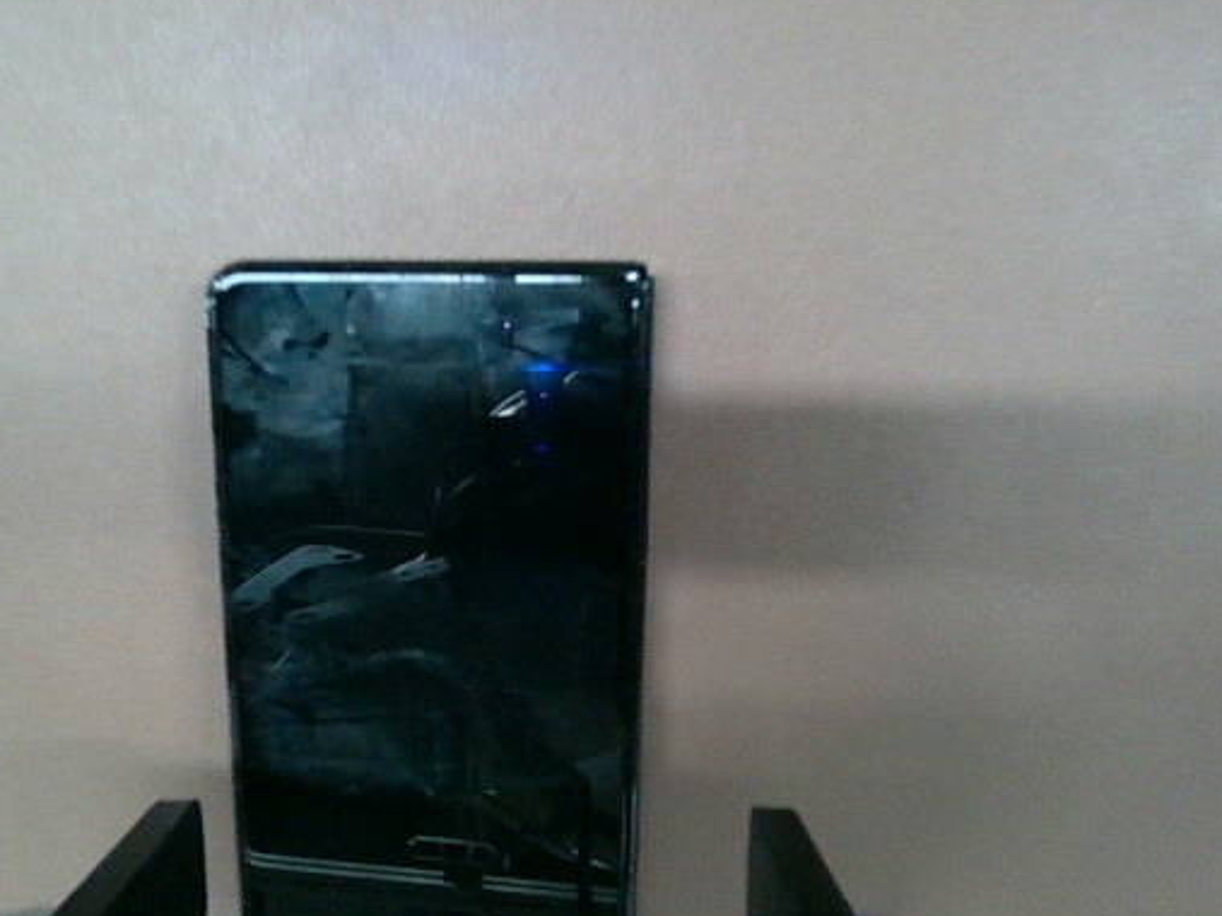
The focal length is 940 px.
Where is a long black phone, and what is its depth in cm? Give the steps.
Location: (430, 427)
Edges: (230, 664), (639, 664)
Size in pixels = 639 - 230 = 409 px
Actual size: about 7.1 cm
Distance = focal length * actual size / size in pixels = 940 * 7.1 / 409 = 16.3 cm
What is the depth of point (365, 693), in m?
0.162
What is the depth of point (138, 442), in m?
0.164
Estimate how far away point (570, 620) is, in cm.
15.9
